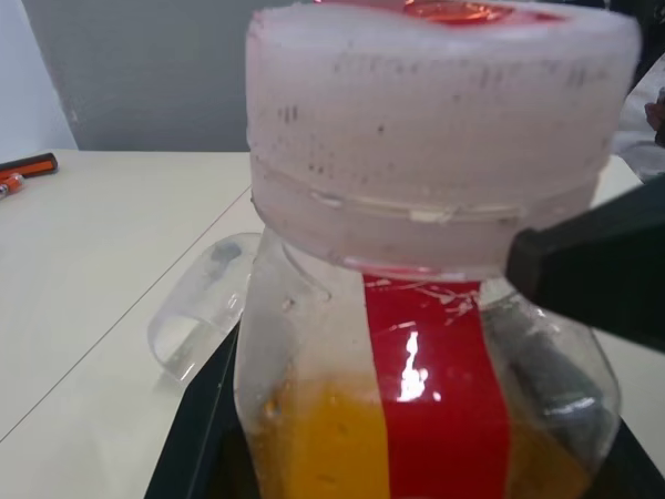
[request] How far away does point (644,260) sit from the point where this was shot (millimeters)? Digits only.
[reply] 42
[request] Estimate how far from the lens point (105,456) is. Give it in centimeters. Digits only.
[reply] 20.3
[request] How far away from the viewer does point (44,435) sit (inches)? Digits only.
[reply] 8.4
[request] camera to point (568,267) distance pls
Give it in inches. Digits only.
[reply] 1.7
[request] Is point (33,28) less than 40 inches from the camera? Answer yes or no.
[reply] Yes
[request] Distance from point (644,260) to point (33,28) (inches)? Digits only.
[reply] 32.4
